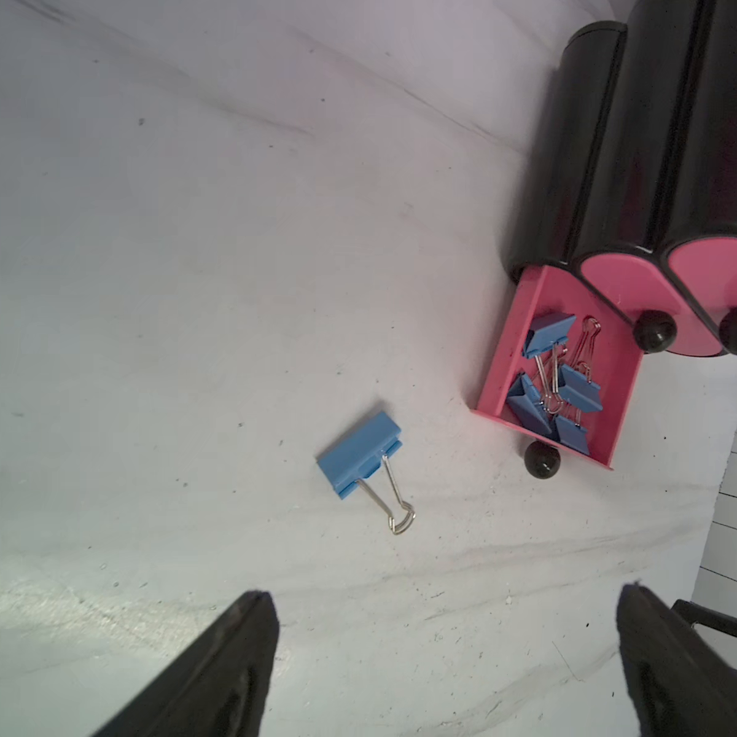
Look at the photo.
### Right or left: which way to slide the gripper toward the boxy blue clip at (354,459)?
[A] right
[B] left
B

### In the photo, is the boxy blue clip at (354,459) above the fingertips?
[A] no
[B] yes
B

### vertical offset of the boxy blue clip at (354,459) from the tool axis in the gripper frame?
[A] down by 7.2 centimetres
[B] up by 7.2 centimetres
A

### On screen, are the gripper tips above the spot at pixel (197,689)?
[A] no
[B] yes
B

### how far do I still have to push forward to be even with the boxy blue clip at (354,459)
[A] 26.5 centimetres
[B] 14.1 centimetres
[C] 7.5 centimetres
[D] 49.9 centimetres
B

